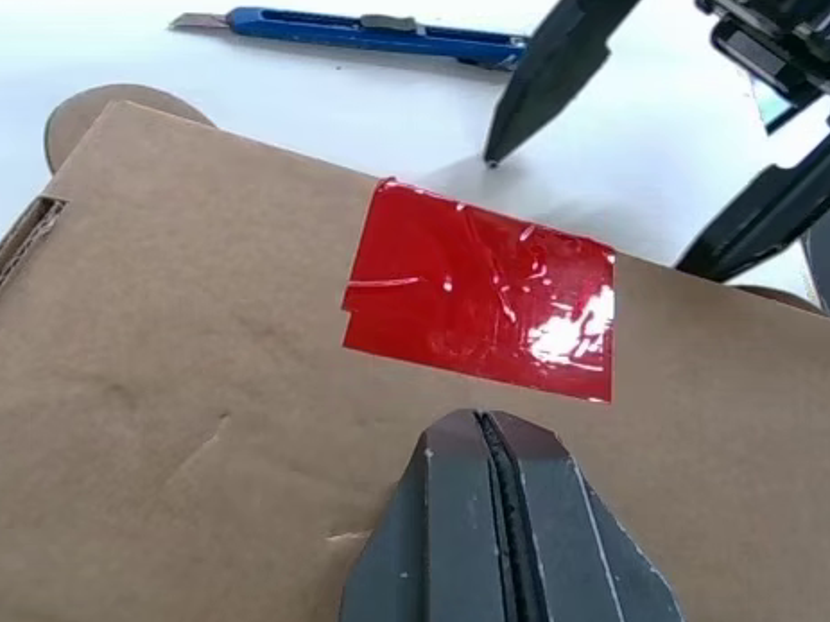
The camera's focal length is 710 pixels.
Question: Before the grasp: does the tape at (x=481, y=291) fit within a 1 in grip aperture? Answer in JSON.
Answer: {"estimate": false}

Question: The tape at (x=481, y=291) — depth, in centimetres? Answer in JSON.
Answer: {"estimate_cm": 13.0}

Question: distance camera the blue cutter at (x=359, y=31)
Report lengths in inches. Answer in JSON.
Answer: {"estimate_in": 10.0}

